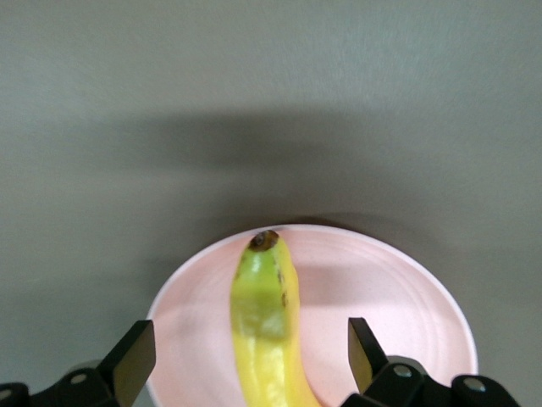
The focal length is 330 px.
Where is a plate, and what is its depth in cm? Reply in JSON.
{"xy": [407, 298], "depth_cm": 19.7}
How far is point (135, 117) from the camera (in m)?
0.188
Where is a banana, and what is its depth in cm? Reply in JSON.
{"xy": [267, 339], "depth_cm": 17.9}
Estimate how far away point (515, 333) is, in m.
0.205
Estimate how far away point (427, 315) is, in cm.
19.8
